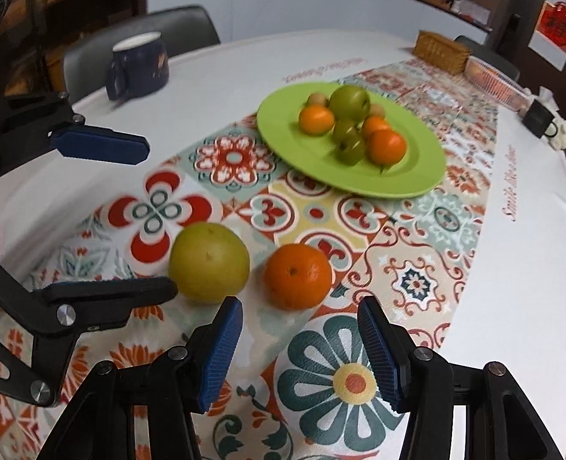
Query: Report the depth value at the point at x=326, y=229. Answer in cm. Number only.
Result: 21.1
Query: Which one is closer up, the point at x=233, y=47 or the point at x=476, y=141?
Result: point at x=476, y=141
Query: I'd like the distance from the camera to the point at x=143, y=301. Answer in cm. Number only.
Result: 9.1
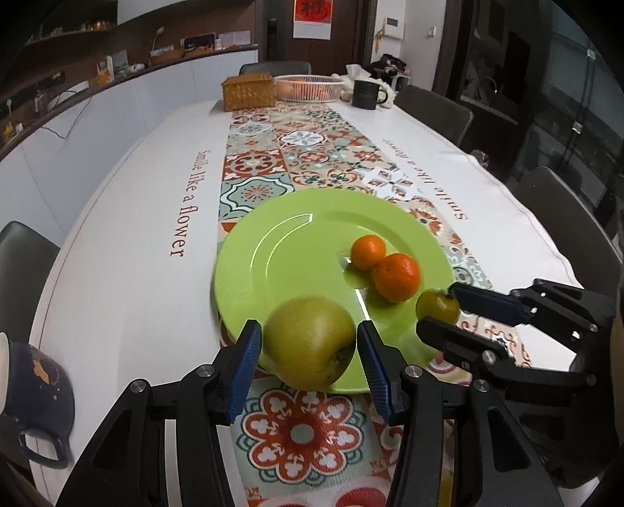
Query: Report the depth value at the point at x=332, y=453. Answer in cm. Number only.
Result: 12.5
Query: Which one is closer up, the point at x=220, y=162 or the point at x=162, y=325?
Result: point at x=162, y=325
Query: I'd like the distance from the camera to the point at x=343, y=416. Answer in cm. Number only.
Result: 14.4
